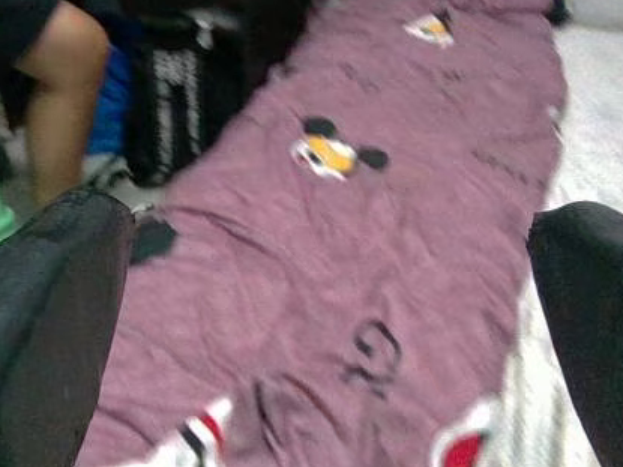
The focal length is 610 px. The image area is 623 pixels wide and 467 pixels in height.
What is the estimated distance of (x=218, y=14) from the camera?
3.815ft

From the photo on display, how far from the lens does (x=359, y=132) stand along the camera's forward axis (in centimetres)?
82.6

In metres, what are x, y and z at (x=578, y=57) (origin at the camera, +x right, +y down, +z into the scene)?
(0.492, -0.325, 1.134)

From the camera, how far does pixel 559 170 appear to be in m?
0.82

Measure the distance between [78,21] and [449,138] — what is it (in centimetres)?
59.7

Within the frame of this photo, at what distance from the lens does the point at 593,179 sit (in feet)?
2.63

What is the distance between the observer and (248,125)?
33.02 inches

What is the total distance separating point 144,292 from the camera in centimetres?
56.8

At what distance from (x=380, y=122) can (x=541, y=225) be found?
0.77 metres

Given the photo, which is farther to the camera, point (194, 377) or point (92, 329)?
point (194, 377)

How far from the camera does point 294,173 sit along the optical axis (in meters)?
0.74

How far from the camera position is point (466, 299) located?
1.845ft

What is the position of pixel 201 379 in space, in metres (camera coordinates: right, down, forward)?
(-0.086, 0.113, 0.482)

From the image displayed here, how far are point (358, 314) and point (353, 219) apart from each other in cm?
15.5

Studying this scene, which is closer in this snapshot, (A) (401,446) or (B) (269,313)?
(A) (401,446)

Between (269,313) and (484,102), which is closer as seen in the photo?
(269,313)

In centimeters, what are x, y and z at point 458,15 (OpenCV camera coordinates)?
(27.5, -40.8, 113.8)

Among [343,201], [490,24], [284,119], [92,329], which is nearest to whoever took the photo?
[92,329]

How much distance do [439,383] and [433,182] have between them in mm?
311

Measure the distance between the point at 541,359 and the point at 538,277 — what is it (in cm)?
48.8

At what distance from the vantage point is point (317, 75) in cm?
95.1

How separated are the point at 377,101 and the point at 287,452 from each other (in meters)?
0.62

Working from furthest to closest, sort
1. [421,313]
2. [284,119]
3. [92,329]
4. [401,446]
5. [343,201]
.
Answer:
[284,119], [343,201], [421,313], [401,446], [92,329]
